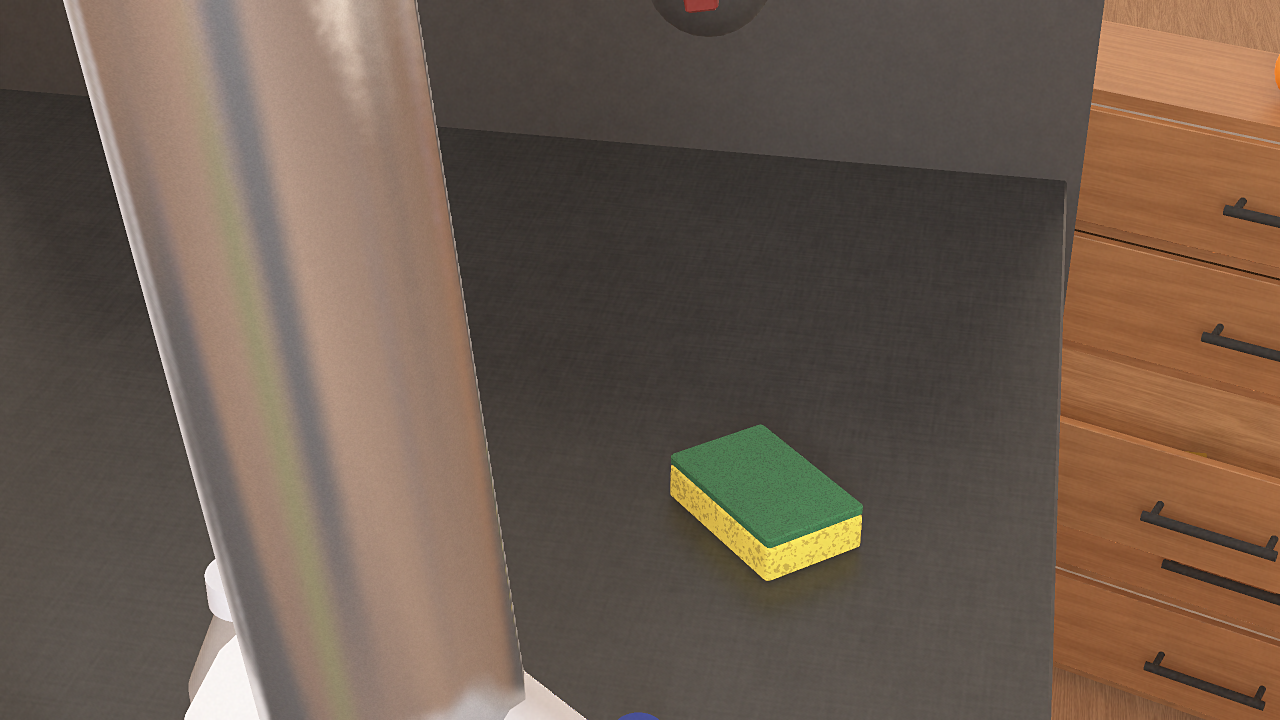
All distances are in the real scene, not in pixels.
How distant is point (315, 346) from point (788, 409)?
2.412 feet

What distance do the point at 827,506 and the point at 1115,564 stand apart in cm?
127.0

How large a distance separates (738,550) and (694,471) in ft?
0.176

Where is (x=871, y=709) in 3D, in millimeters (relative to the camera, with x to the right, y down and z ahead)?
(113, 170, 926)

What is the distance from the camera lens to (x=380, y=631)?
1.644 feet

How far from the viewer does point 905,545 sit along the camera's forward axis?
1043mm

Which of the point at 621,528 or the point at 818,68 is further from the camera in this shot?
the point at 818,68

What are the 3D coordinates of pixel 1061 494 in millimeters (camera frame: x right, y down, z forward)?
(451, 144, 2036)

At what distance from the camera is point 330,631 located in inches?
19.68

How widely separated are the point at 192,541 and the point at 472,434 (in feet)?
1.926

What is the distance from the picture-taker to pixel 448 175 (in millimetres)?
1455

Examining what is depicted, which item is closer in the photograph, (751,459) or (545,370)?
(751,459)

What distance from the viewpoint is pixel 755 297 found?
4.225ft

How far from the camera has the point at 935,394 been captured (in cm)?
118.0

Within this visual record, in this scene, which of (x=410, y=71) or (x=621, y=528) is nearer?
(x=410, y=71)

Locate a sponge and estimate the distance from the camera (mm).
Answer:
[766,501], 1029 mm

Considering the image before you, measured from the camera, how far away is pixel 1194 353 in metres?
2.032

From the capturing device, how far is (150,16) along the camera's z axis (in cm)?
40.2
